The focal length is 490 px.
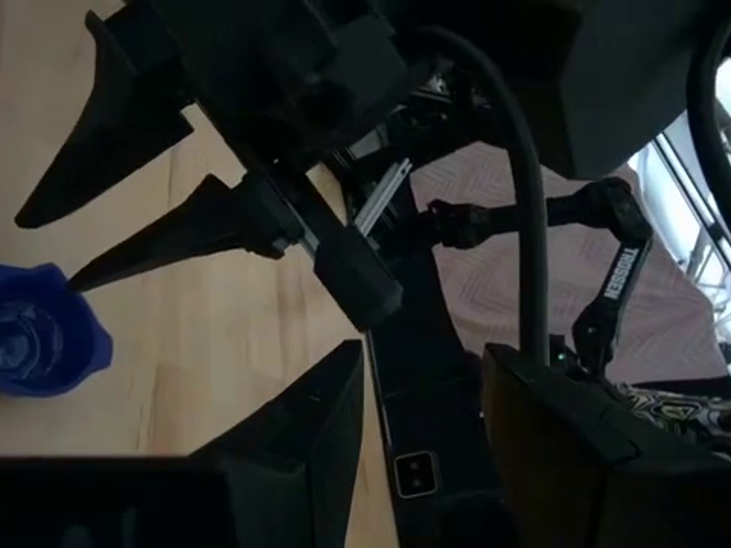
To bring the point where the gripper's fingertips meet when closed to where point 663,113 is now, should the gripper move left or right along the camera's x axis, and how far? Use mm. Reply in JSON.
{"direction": "right", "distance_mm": 77}

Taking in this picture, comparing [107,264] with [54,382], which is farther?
[54,382]

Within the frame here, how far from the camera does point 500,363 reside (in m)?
0.09

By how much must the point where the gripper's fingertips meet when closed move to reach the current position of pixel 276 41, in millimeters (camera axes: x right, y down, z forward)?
(-36, -76, 11)

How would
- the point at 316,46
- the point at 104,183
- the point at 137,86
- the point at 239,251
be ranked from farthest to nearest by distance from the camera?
the point at 239,251 > the point at 104,183 > the point at 137,86 > the point at 316,46

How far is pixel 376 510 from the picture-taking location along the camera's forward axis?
1.594 ft

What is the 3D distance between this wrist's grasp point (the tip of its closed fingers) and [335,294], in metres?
0.06

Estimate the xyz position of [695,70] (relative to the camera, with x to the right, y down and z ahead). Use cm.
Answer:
(9.5, -5.9, 13.8)

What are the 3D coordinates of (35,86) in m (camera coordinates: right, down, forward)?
(-0.181, -0.103, 0.277)

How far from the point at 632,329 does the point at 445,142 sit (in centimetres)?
204.6

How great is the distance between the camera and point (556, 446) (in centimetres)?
6.9

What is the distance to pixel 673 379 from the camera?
218.1 centimetres

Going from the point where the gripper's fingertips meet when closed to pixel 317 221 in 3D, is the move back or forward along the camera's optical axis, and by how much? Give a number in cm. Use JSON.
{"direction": "forward", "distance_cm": 6.8}

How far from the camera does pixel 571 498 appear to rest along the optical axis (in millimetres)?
65

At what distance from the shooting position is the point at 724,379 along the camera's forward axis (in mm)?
2163

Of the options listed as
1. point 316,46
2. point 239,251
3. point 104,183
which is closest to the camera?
point 316,46

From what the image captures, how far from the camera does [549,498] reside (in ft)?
0.24

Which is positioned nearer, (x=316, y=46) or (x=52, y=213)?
(x=316, y=46)

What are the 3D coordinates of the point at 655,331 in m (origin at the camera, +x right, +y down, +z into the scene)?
(1.390, 0.274, 2.294)

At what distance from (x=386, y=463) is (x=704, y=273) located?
4.48m

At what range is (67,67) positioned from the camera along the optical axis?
0.30m

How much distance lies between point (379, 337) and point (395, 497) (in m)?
0.22

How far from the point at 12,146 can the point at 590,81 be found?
0.26 metres

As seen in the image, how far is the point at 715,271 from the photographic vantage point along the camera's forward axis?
396.1cm

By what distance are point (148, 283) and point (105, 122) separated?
143 mm

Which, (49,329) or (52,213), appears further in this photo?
(49,329)

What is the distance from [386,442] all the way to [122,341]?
0.37 m
